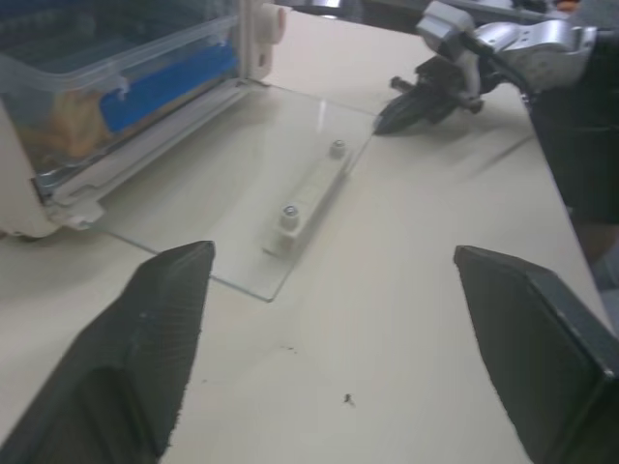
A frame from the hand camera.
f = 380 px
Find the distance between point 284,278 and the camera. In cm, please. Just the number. 23.1
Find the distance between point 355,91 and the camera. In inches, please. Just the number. 16.5
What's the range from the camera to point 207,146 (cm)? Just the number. 31.9
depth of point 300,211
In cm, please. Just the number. 26.6
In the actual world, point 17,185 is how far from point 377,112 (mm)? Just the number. 311
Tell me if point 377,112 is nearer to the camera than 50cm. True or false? True
